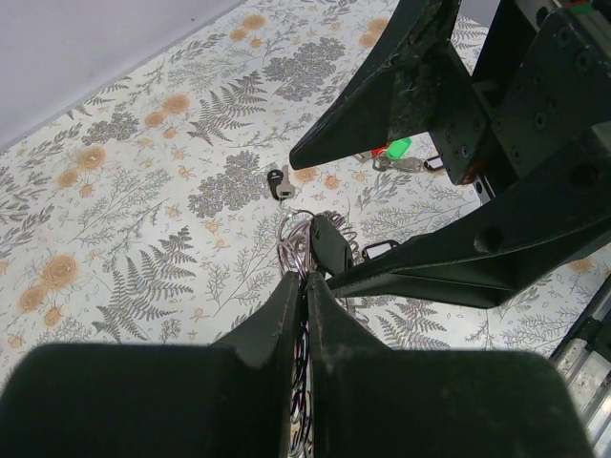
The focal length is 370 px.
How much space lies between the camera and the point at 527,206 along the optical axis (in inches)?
4.10

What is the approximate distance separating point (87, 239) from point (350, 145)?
16.28 inches

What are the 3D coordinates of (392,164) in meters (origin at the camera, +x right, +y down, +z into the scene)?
(0.115, -0.093, 0.500)

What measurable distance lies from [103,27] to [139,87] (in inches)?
3.73

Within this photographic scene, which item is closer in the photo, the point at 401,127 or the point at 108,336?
the point at 401,127

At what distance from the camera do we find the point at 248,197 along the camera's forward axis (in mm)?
489

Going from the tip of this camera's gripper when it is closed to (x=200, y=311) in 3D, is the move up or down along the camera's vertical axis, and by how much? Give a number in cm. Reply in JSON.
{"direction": "down", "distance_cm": 7.1}

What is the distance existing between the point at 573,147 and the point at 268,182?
0.42 metres

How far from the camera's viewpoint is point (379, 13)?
25.19 inches

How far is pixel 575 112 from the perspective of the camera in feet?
0.34

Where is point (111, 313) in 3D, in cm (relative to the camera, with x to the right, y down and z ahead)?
(-22.9, 9.3, 42.9)

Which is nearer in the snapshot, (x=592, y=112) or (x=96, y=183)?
(x=592, y=112)

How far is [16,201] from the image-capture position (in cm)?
50.1

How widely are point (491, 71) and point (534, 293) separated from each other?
0.35 m

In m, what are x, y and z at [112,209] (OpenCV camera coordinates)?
(-0.260, -0.032, 0.490)

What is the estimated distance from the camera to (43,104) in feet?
1.84

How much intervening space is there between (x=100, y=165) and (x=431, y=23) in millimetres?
508

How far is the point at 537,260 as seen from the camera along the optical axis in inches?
4.96

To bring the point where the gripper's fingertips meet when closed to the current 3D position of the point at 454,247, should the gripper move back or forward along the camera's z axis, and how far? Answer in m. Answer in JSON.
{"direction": "back", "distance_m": 0.025}

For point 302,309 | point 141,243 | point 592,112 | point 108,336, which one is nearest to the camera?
point 592,112

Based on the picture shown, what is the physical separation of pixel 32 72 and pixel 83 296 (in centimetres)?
34.3

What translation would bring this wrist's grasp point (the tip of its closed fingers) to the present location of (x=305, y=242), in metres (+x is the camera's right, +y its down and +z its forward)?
(0.003, -0.015, 0.002)

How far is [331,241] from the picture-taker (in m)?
0.17

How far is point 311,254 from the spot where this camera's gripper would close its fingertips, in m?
0.01

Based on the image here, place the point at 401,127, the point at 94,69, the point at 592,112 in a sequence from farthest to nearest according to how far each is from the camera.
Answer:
1. the point at 94,69
2. the point at 401,127
3. the point at 592,112

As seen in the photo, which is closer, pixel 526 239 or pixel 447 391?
pixel 447 391

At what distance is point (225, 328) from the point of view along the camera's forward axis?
1.366 feet
